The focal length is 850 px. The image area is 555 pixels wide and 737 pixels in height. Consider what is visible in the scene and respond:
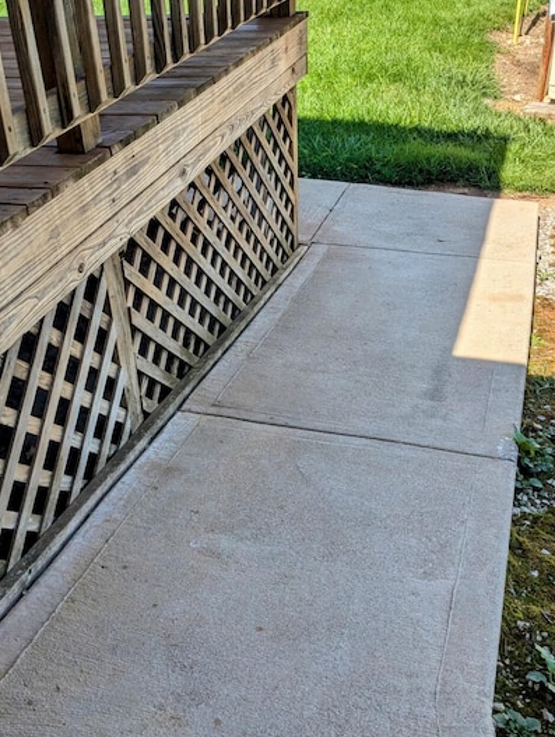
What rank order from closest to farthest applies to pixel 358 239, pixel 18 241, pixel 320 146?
pixel 18 241, pixel 358 239, pixel 320 146

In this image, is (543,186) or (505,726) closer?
(505,726)

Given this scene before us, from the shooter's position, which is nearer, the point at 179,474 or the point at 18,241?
the point at 18,241

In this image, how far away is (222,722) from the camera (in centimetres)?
210

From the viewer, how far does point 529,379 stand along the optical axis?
144 inches

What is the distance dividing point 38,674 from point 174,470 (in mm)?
895

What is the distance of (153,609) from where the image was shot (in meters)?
2.40

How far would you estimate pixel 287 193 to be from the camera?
4.41 metres

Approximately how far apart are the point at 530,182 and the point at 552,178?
0.17 metres

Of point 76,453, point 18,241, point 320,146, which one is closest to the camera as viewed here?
point 18,241

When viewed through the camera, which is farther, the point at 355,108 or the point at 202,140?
the point at 355,108

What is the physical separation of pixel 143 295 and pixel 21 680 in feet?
4.46

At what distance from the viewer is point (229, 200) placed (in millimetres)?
3711

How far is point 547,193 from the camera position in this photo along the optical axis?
554 centimetres

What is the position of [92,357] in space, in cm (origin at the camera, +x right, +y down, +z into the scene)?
(-59, -4, 269)

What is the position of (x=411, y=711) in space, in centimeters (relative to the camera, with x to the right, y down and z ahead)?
(32, 82, 214)

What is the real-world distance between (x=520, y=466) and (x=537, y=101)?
505 centimetres

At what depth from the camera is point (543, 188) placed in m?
5.57

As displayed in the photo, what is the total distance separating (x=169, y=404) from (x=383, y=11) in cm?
804

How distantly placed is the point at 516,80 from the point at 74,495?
264 inches

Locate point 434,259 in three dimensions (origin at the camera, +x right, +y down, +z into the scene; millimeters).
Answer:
(836, -588, 4568)

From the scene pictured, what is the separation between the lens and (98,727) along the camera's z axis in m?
2.08

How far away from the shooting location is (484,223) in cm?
500
